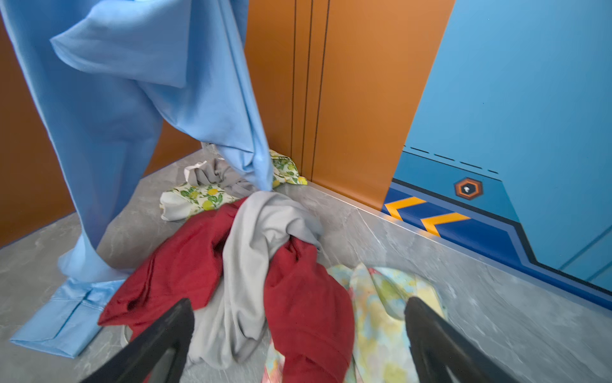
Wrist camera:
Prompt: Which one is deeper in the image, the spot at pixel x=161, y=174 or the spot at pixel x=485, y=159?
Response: spot at pixel x=161, y=174

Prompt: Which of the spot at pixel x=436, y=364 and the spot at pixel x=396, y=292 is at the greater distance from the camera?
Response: spot at pixel x=396, y=292

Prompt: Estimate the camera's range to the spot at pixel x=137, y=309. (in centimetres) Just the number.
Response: 25.0

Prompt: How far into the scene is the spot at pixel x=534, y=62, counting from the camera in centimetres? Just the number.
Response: 30.0

